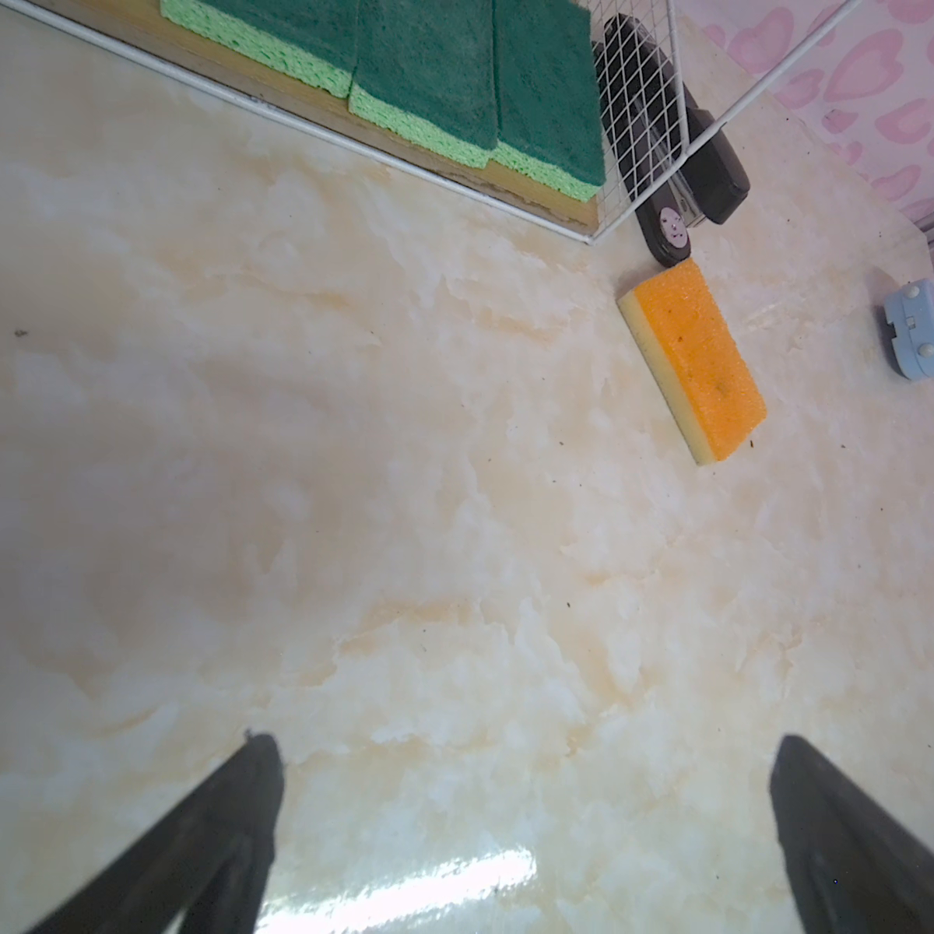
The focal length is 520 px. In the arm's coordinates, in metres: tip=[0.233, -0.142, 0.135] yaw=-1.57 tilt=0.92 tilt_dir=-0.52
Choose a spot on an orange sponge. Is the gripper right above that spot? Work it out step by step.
Orange sponge: pixel (674, 319)
Where the gripper would land: (327, 701)
Gap right in the picture ≈ 0.185 m
Gap up in the picture ≈ 0.201 m
Picture right, in the arm's axes = (cos(yaw), sin(yaw)) = (cos(-1.57), sin(-1.57)) = (0.001, -1.000)
Picture up, in the arm's axes = (-sin(yaw), cos(yaw)) = (1.000, 0.001)
Move = gap right × picture right + gap up × picture up = 0.185 × (0.001, -1.000) + 0.201 × (1.000, 0.001) = (0.201, -0.185) m
New position = tip + move = (0.233, -0.142) + (0.201, -0.185) = (0.434, -0.327) m
Distance to move = √(0.201² + (-0.185)²) = 0.273 m
Lined up (within 0.02 m)? 0.273 ≥ 0.02, so no
